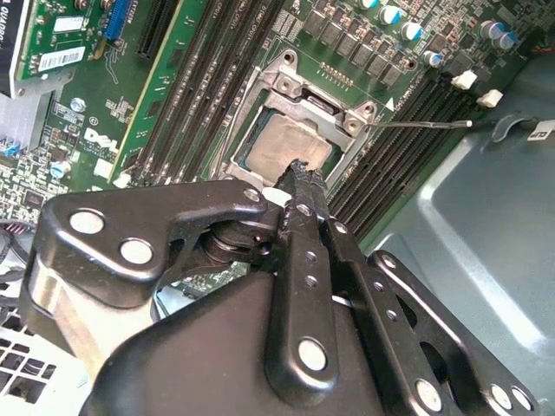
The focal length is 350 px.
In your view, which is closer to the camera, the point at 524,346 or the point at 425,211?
the point at 524,346

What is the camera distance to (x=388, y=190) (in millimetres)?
230

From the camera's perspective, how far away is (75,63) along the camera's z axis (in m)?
0.157

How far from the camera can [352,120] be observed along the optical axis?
20.0 centimetres

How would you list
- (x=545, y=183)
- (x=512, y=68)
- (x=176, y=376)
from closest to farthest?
(x=176, y=376)
(x=545, y=183)
(x=512, y=68)

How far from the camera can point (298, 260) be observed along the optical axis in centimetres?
8.7

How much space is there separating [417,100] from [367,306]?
6.17 inches

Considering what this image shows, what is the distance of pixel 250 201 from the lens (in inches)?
4.28

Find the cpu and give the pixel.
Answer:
(290,143)

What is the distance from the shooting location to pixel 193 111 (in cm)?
19.9

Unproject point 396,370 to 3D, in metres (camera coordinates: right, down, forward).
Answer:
(0.024, 0.032, 0.067)

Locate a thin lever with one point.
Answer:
(425,124)

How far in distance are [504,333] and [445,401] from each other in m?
0.102

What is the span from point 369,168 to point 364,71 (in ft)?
0.198

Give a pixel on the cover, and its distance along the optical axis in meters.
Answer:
(355, 143), 0.212 meters

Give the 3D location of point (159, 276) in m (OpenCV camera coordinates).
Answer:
(-0.023, 0.014, 0.068)

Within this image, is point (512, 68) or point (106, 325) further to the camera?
point (512, 68)

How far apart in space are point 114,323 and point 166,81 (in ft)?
0.481

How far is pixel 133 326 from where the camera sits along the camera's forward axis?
65 millimetres

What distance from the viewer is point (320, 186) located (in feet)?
0.505
